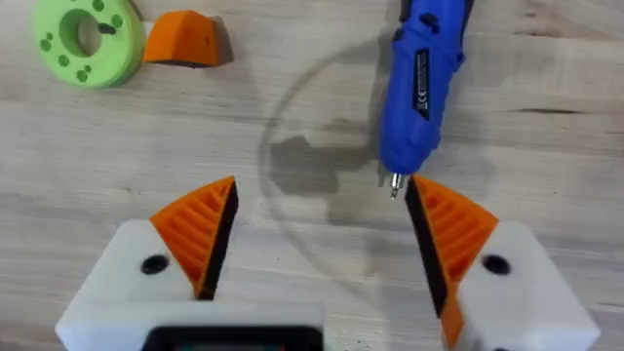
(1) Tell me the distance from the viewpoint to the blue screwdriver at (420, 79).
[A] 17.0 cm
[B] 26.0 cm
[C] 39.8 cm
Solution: B
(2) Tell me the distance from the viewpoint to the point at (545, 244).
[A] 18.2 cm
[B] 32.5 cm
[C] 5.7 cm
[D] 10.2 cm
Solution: B
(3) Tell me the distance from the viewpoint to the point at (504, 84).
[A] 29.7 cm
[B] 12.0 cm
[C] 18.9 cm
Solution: A
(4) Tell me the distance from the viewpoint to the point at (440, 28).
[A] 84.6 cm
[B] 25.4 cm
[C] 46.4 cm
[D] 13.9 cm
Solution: B
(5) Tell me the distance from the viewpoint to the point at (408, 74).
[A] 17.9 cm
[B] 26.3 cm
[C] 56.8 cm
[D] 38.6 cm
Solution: B
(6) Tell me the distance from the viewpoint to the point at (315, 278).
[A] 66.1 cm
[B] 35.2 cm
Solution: B
